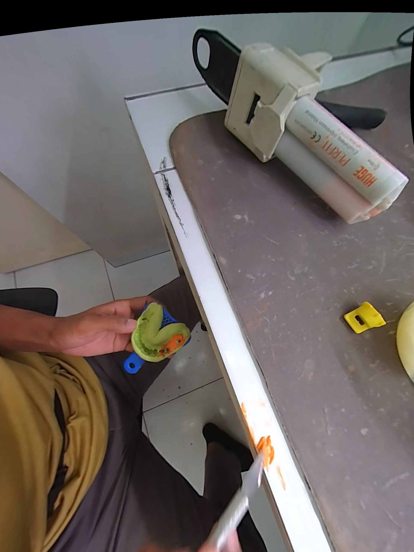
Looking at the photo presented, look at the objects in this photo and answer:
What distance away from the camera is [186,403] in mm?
813

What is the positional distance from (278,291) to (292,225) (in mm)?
64

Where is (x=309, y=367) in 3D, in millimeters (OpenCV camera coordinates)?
(75, 67, 140)

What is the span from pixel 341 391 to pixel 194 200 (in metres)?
0.190

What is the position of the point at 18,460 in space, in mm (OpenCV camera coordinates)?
(-204, 201, 213)

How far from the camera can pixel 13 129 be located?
0.350 m

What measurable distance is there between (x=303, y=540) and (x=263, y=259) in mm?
182

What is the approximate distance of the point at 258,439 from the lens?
0.129m

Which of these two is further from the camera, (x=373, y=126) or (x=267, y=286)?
(x=373, y=126)

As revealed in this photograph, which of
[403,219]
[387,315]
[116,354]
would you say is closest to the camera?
[387,315]

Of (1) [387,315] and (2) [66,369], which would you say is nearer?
(1) [387,315]

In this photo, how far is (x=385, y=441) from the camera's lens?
128 millimetres

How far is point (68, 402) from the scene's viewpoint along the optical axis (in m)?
0.322

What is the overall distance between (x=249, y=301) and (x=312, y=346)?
5.7 cm

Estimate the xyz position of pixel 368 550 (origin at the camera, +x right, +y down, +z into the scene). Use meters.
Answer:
(0.097, 0.164, 0.112)

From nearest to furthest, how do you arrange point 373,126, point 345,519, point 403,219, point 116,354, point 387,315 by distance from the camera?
point 345,519
point 387,315
point 403,219
point 373,126
point 116,354

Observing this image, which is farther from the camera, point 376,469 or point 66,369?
point 66,369

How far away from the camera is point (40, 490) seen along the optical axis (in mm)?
234

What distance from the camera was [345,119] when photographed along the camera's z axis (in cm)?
18.6

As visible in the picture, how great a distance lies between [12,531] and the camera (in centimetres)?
19.9

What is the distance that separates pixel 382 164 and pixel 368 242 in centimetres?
6.7

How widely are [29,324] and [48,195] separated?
0.422 meters

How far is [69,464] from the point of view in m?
0.288
